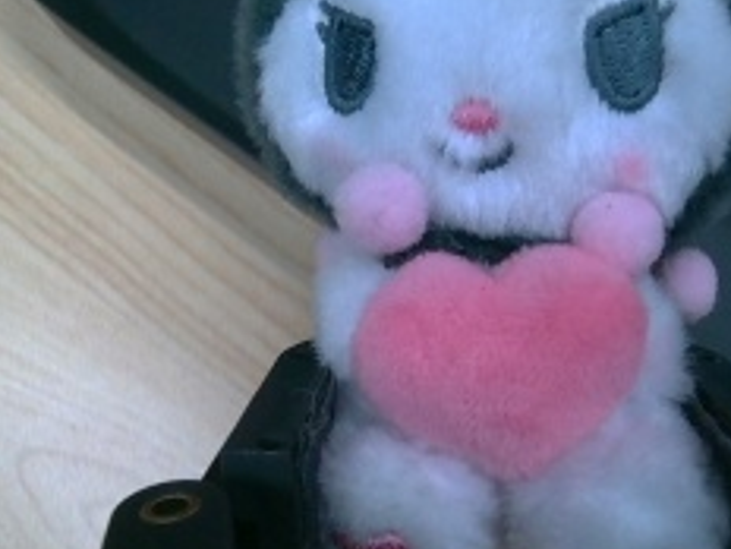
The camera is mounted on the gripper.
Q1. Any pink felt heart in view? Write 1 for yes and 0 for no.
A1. 1

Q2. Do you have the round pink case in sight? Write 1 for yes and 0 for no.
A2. 0

